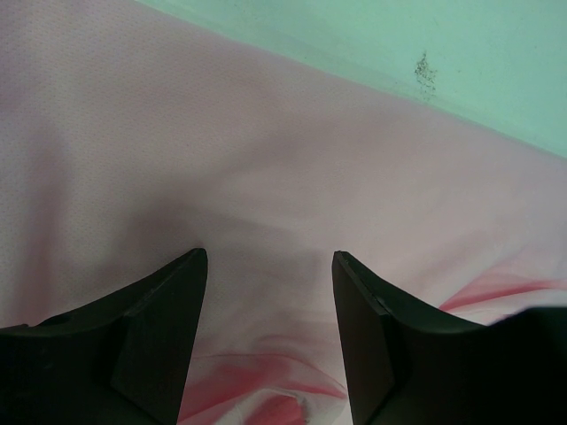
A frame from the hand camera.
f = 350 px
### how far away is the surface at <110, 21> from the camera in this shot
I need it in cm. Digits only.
11.8

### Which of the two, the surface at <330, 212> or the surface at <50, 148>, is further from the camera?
surface at <330, 212>

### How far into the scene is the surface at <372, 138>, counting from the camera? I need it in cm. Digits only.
17.7

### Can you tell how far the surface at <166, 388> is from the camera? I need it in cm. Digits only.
10.3

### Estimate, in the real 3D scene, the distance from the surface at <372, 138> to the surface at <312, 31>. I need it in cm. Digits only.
5.9

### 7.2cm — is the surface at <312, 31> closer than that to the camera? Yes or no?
no

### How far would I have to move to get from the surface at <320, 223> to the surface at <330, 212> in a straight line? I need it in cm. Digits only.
0.8

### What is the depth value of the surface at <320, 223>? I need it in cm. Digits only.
17.3

